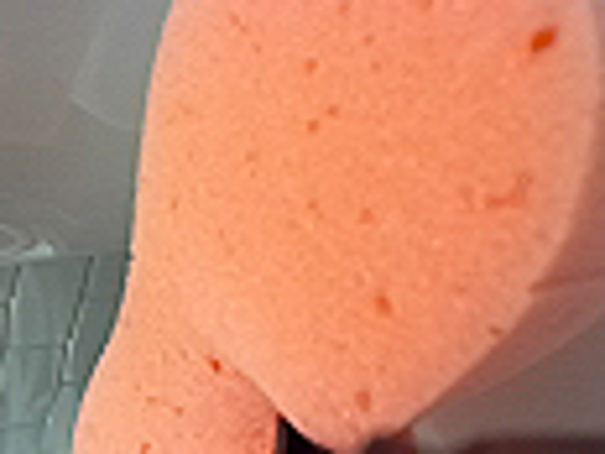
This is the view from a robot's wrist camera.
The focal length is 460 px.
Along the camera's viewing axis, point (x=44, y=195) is 25.6 cm out.
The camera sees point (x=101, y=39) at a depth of 22.5 cm.
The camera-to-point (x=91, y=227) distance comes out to 29.1 cm.
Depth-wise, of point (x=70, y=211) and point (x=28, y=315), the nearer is point (x=70, y=211).
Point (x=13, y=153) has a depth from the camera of 23.1 cm.
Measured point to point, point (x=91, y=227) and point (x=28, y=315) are 31.3 cm apart.
